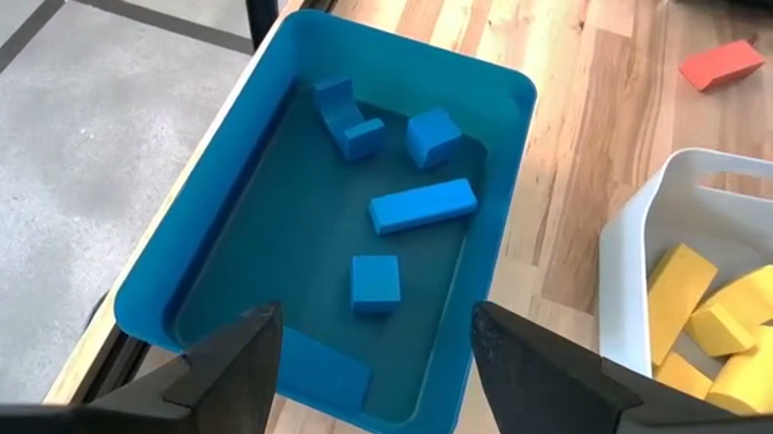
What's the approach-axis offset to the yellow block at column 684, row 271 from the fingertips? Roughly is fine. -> About 0.18 m
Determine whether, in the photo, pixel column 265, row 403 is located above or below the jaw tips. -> Below
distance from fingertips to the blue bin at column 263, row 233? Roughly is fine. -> About 0.22 m
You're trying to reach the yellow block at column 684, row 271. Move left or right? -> Right
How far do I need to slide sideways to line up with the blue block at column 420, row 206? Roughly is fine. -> 0.04 m to the right
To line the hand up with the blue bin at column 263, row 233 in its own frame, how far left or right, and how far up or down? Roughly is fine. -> 0.07 m to the left, then 0.04 m down
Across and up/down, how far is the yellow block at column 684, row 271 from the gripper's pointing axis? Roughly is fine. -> 0.22 m to the right, then 0.06 m down
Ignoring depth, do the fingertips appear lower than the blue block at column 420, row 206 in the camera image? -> Yes
